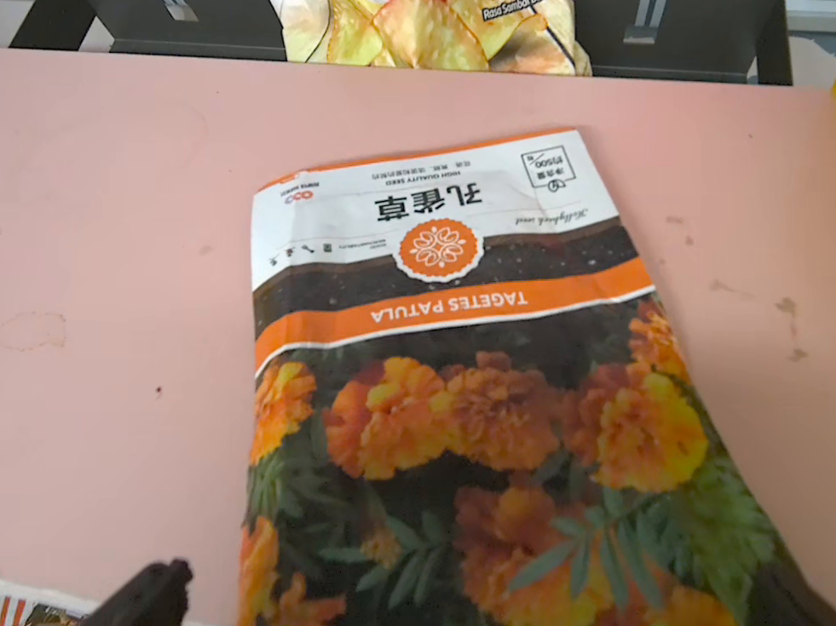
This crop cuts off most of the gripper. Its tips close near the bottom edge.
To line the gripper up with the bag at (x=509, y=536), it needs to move 0.9 cm to the right.
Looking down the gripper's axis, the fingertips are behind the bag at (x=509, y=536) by 1.7 cm.
